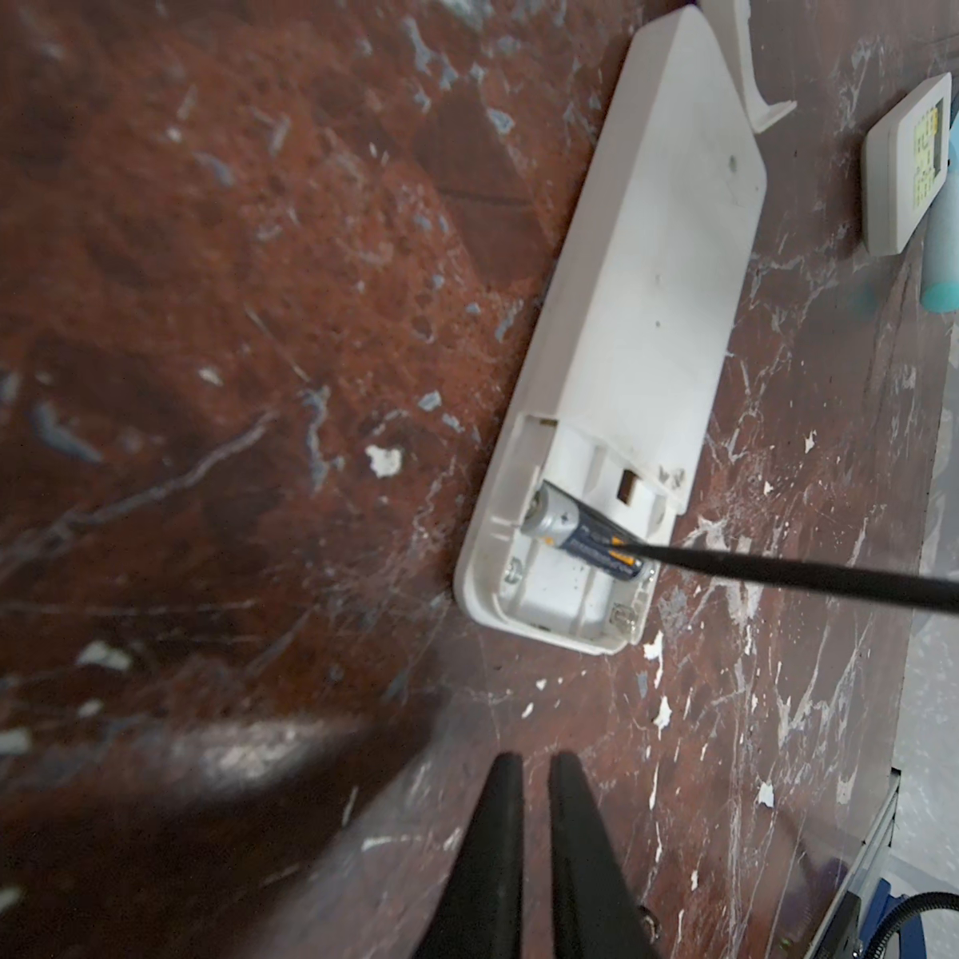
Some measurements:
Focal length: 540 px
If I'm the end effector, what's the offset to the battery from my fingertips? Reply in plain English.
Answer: About 0.6 cm to the right, 3.5 cm up and 2.5 cm forward.
